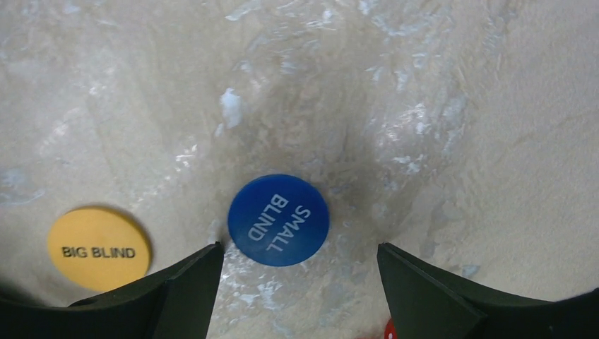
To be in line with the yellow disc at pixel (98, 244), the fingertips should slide 99 millimeters to the left.
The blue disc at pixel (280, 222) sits 16 millimeters from the gripper's fingertips.
